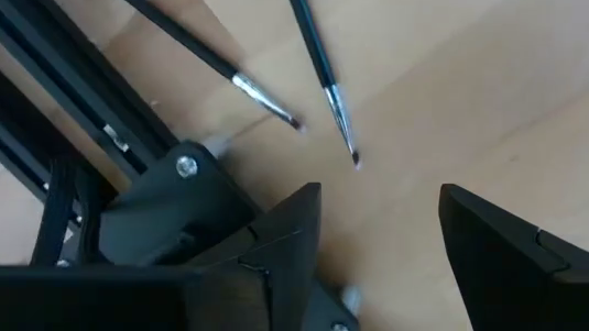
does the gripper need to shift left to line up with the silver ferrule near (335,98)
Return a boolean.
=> true
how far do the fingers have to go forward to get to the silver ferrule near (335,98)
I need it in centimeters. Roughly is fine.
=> roughly 6cm
